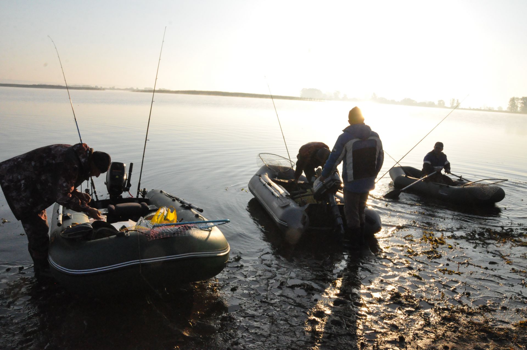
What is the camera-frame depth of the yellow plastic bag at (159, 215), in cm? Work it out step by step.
Opposite edges: (165, 207), (154, 223)
Real size across the line of sight ≈ 23.8 cm
Size in the image = sqrt((165 - 154)^2 + (223 - 207)^2) = 19 px
Focal length ≈ 350 px
Depth = focal length * real size / size in the image = 350 * 23.8 / 19 = 438.4 cm
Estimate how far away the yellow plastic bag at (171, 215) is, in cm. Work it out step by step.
Opposite edges: (170, 206), (170, 223)
Real size across the line of sight ≈ 20.5 cm
Size in the image = 223 - 206 = 17 px
Depth = focal length * real size / size in the image = 350 * 20.5 / 17 = 422.1 cm
